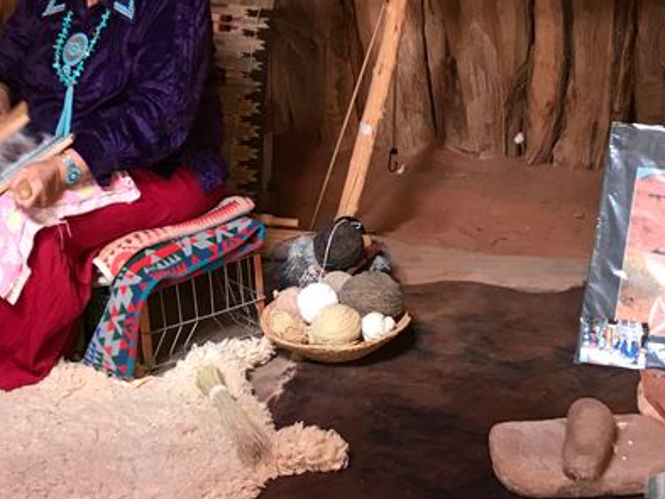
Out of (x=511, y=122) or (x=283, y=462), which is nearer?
(x=283, y=462)

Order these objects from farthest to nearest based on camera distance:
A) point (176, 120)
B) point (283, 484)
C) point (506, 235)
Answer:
point (506, 235)
point (176, 120)
point (283, 484)

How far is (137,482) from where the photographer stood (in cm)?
246

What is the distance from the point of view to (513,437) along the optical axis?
2.58 m

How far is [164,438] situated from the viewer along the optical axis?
2633 mm

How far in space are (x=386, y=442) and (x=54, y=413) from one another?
83cm

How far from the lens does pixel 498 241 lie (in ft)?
12.9

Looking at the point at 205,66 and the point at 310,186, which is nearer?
the point at 205,66

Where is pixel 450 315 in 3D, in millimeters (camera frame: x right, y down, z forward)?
(353, 198, 3334)

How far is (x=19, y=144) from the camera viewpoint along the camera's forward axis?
2909mm

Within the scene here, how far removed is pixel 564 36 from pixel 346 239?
143 cm

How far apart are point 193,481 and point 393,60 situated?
5.18 feet

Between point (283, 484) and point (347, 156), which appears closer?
point (283, 484)

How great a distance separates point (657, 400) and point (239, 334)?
1172 mm

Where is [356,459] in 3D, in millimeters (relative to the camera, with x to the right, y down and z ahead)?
(55, 490, 2583)

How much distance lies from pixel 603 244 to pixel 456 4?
5.23 ft

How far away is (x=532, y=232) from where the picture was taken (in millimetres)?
3971

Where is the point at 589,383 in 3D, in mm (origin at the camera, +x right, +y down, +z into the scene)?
(674, 352, 2938)

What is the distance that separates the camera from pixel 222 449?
102 inches

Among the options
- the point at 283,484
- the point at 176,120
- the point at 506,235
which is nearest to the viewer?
the point at 283,484

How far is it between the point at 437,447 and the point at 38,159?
4.07 feet

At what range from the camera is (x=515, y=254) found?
3814 mm

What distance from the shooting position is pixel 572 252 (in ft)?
12.5
